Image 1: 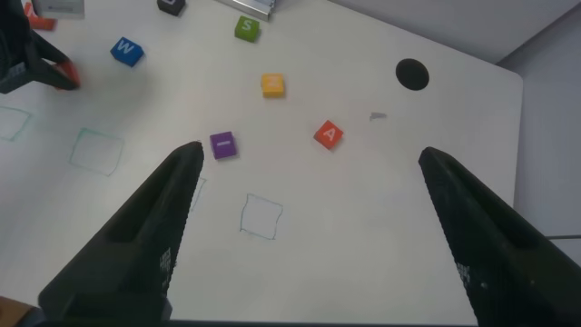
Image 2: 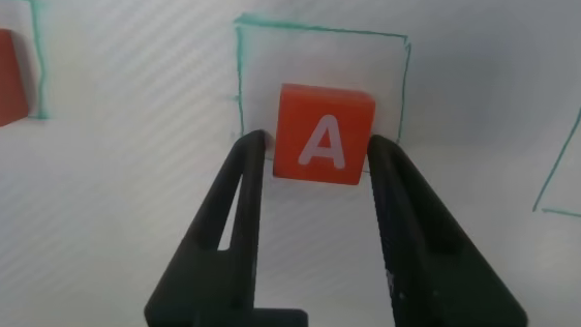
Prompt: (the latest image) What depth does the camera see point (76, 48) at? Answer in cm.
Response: 11.1 cm

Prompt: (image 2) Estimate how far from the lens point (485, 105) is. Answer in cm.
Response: 11.8 cm

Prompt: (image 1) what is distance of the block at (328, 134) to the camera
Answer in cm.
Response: 41.7 cm

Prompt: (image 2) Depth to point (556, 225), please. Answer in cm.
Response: 13.8 cm

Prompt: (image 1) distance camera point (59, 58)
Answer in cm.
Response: 38.0 cm

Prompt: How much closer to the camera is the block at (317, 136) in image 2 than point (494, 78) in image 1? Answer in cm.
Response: 40.1 cm

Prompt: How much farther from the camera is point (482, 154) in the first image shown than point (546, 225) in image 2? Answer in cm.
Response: 32.8 cm

